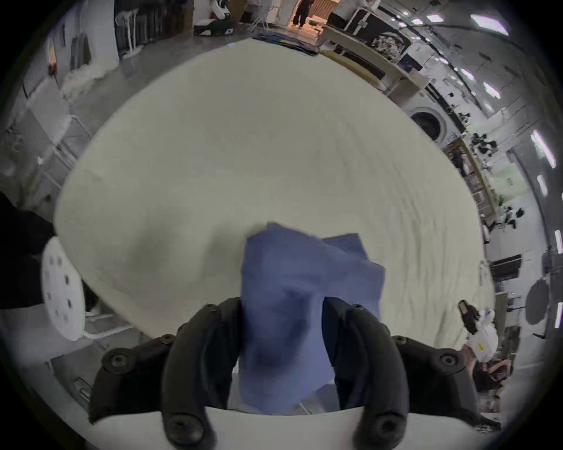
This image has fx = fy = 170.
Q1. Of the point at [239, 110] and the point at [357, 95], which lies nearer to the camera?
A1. point at [239, 110]

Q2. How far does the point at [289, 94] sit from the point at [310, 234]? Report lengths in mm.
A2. 326

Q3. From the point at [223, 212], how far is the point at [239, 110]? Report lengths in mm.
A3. 201

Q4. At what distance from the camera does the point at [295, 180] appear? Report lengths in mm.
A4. 253

